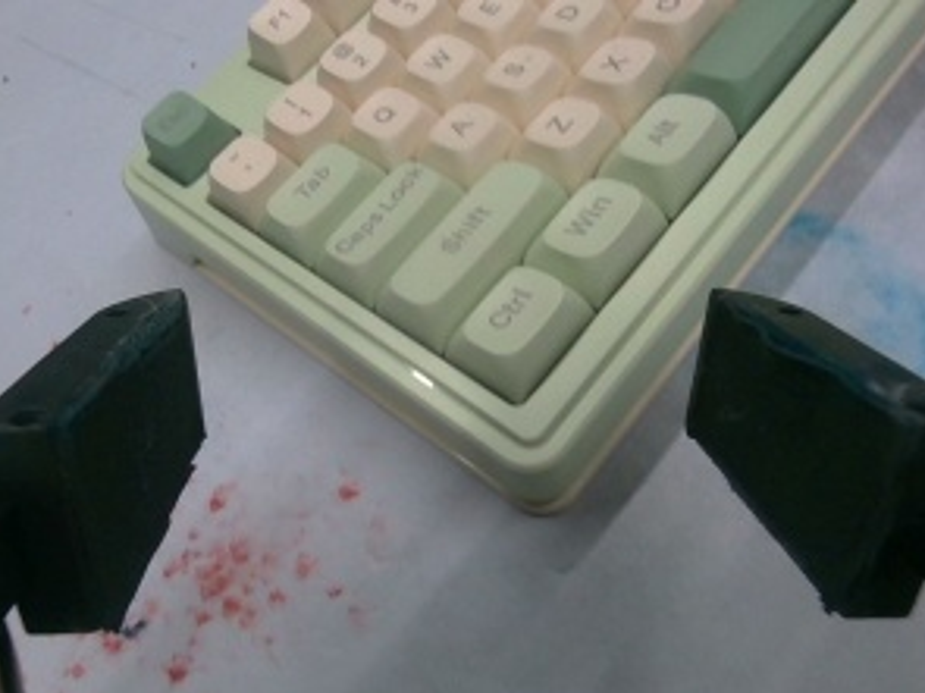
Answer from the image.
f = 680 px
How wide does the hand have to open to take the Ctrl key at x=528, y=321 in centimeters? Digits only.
2.2
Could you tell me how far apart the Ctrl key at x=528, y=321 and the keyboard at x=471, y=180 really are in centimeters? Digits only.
4.0
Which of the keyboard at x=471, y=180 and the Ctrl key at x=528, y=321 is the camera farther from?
keyboard
